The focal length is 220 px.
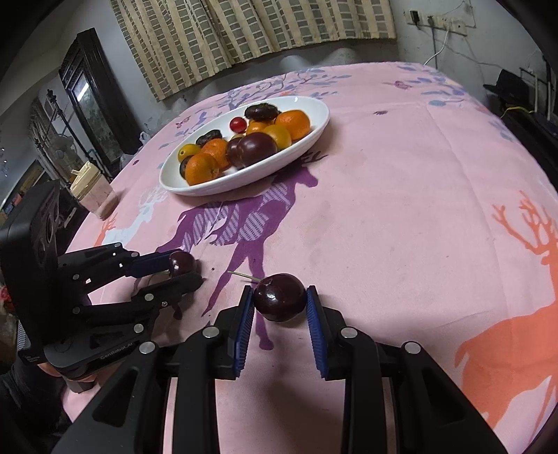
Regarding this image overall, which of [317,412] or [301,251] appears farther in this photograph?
[301,251]

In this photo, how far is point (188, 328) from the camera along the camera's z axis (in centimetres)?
14.7

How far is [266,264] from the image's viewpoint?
16.2 cm

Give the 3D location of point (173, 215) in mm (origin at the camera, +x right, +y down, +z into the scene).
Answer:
(-134, -29, 246)

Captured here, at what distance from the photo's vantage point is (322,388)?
0.095 metres

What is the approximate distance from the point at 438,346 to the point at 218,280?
16.4cm

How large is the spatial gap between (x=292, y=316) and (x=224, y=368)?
0.057 metres

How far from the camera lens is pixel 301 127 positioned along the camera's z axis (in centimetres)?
23.2

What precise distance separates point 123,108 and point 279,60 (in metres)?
1.223

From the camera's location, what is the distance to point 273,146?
193 mm

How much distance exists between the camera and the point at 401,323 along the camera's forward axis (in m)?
0.102

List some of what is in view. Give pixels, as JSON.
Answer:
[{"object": "lidded cup", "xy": [92, 194]}]

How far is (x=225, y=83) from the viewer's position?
964 millimetres

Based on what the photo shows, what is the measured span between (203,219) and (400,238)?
190 millimetres

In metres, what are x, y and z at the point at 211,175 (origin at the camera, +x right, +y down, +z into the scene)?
(-0.075, -0.069, 0.219)

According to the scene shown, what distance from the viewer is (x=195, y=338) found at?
72mm

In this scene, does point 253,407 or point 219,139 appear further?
point 219,139
